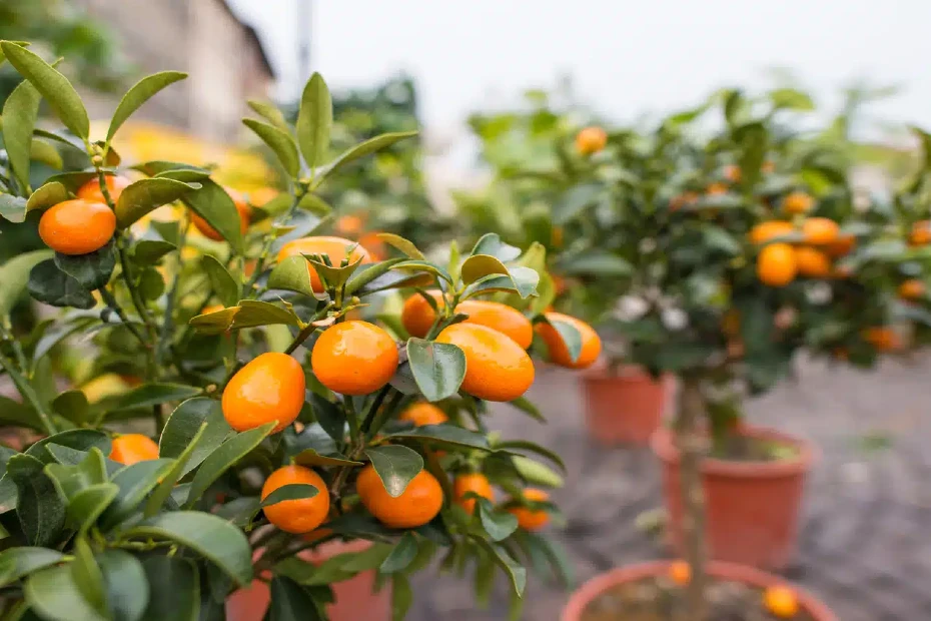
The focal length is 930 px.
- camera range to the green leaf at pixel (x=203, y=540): 37.9 cm.
